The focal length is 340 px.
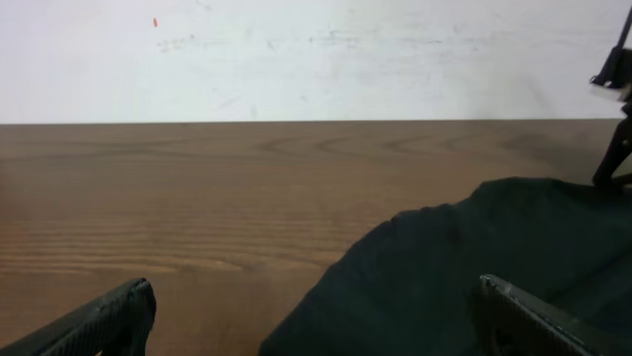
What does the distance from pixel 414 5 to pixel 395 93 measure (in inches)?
5.46

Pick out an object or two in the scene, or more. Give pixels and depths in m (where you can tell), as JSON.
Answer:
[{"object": "white wall", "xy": [292, 50], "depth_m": 0.533}, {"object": "dark fabric", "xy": [478, 268]}]

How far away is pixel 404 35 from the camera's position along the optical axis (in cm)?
53.2

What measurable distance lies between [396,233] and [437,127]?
30.9 centimetres

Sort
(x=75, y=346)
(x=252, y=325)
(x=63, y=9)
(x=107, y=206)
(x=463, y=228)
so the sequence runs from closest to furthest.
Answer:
(x=75, y=346)
(x=252, y=325)
(x=463, y=228)
(x=107, y=206)
(x=63, y=9)

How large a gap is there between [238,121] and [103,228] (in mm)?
297

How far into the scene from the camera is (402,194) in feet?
1.383

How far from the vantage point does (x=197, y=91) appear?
1.833 ft

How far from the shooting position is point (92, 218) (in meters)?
0.373

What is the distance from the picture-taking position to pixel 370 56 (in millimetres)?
546

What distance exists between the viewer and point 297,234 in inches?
14.09

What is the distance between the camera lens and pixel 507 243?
34.9 centimetres

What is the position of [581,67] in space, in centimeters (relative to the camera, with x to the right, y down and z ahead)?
(46.3, -19.1, 57.9)

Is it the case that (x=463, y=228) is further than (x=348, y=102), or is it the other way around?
(x=348, y=102)

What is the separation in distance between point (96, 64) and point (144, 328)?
57.6 centimetres

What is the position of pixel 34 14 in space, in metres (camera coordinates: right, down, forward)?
(-0.414, -0.241, 0.486)

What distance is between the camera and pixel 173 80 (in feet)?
1.796

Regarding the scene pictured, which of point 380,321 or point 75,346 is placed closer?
point 75,346
